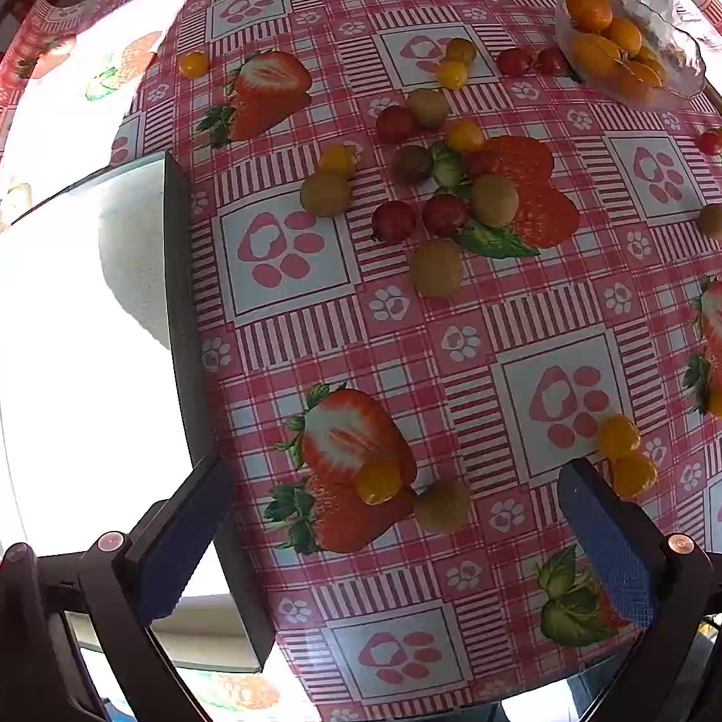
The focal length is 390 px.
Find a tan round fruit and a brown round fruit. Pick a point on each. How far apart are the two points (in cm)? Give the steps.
Tan round fruit: pixel (437, 267), depth ≈ 18.4 cm
Brown round fruit: pixel (324, 193), depth ≈ 18.3 cm
Difference in the image plane ≈ 6.8 cm
Depth difference = 18.4 - 18.3 = 0.1 cm
Straight-line distance = sqrt(difference in the image plane^2 + depth difference^2) = sqrt(6.8^2 + 0.1^2) = 6.8 cm
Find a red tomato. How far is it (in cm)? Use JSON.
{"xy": [444, 216], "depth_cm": 18.6}
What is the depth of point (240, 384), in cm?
19.1
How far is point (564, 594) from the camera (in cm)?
17.8
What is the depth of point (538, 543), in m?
0.183
